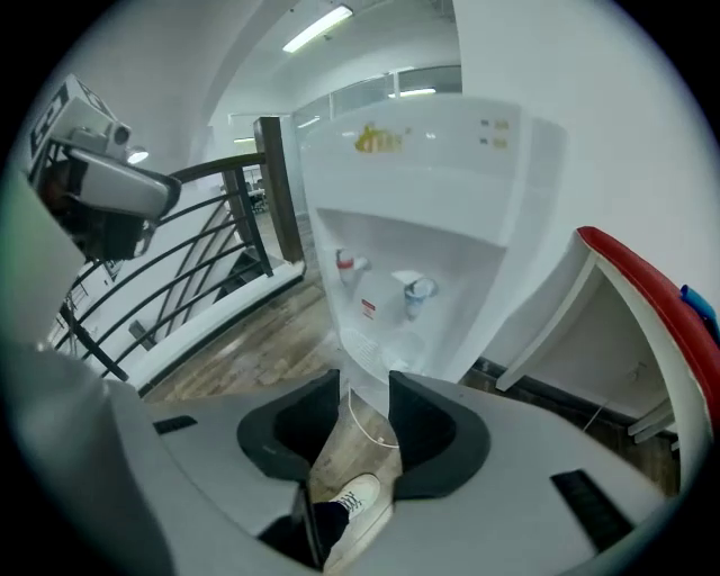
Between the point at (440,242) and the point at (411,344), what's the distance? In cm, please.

They're about 20.3 centimeters apart.

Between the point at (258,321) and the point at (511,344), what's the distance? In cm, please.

They're about 142.0 centimeters apart.

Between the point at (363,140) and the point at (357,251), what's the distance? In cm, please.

They're about 14.9 centimeters apart.

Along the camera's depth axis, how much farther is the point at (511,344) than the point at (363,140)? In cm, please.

That's about 40.8 centimeters.

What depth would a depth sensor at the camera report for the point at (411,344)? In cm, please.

Maybe 28.9 centimeters.

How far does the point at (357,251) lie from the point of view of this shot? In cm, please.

Estimated at 25.2 centimeters.

